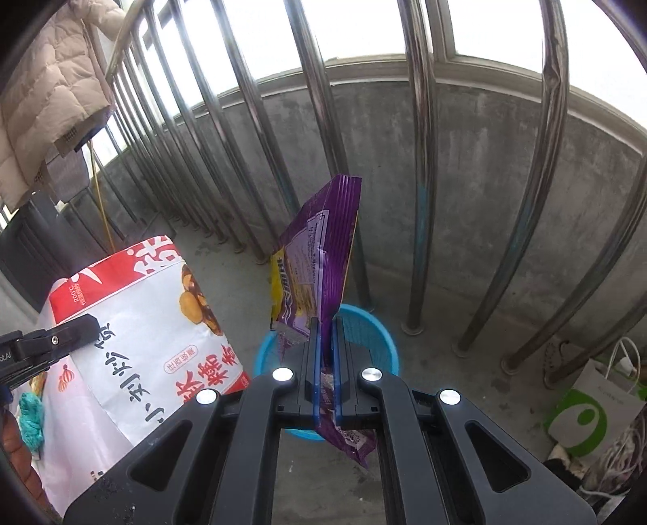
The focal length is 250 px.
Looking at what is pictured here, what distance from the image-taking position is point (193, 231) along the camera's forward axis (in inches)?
46.49

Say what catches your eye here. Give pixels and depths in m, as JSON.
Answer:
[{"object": "blue bin", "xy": [364, 323], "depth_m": 0.451}, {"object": "metal railing", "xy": [420, 201], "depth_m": 0.345}, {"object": "red-and-white snack bag", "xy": [153, 323], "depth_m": 0.159}, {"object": "purple snack bag", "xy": [319, 258], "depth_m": 0.124}]

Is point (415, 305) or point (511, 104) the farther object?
point (415, 305)

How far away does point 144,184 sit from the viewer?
4.026ft

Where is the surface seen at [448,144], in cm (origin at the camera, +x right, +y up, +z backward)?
(20.8, 21.4, -36.8)

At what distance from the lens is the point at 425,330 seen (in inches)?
23.98

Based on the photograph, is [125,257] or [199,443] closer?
[199,443]

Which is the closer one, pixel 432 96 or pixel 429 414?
pixel 429 414

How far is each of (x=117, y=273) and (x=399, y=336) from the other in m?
0.614

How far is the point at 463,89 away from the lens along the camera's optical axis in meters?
0.274

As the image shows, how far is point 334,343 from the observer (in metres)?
0.098

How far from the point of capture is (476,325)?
467mm

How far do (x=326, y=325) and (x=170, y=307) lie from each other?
0.473 feet

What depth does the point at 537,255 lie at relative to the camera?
1.290 ft

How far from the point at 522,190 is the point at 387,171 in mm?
279

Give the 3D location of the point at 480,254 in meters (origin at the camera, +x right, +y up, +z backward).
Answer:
(0.338, 0.026, -0.493)

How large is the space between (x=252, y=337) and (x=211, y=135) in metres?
0.643

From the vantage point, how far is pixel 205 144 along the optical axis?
57.2cm
